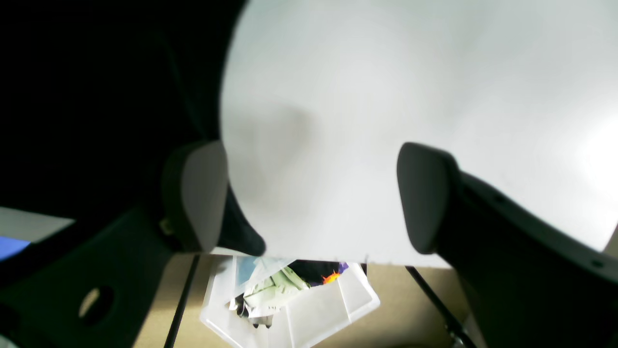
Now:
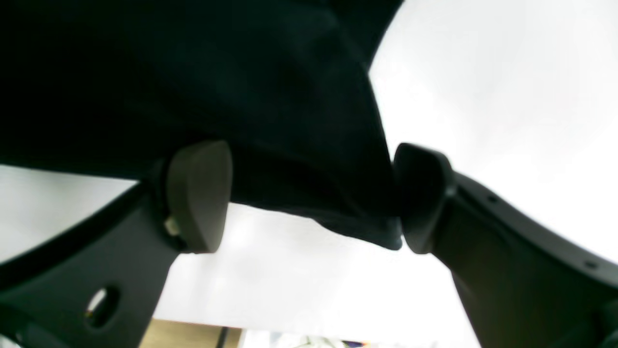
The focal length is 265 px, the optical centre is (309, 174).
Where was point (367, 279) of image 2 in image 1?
[310, 201]
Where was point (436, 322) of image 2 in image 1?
[374, 238]
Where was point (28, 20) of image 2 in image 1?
out of view
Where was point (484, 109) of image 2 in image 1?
[424, 27]
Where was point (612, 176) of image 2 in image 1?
[536, 101]
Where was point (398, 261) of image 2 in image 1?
[340, 183]
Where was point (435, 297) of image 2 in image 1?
[373, 215]
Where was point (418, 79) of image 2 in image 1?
out of view
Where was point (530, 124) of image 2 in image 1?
[466, 46]
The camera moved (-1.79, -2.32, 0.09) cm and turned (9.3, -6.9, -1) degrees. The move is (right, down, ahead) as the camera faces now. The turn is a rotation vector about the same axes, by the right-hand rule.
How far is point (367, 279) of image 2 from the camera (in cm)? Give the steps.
In image 1: (310, 201)
Lens distortion: small
Corrected for the turn = (310, 201) rotated by (-9.3, 6.9, 1) degrees = (342, 246)
Disparity in y = 246 - 279 = -33 px
Pixels from centre = 246 - 174 = 72 px
Depth = (focal length * move down - pixels from centre * move ahead) / disparity = (265 * (-2.32) - 72 * 0.09) / (-33) = (-614.8 - 6.48) / (-33) = -621.28 / (-33) = 18.8 cm
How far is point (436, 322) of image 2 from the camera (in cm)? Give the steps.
In image 1: (374, 238)
Lens distortion: small
Corrected for the turn = (374, 238) rotated by (-9.3, 6.9, 1) degrees = (412, 291)
Disparity in y = 291 - 322 = -31 px
Pixels from centre = 291 - 174 = 117 px
Depth = (focal length * move down - pixels from centre * move ahead) / disparity = (265 * (-2.32) - 117 * 0.09) / (-31) = (-614.8 - 10.53) / (-31) = -625.33 / (-31) = 20.2 cm
